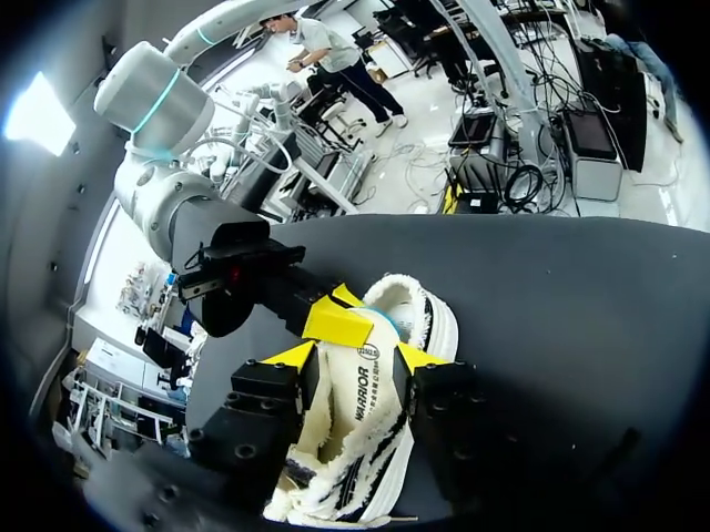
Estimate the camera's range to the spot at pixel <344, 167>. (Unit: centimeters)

about 173.2 cm

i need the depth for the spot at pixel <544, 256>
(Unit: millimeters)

about 139 mm

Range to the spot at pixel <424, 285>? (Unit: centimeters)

about 20.3 cm

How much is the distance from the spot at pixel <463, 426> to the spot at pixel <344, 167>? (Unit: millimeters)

about 1854 mm

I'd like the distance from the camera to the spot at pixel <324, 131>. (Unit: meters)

about 2.005 m

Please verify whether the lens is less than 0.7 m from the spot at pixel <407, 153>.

nope

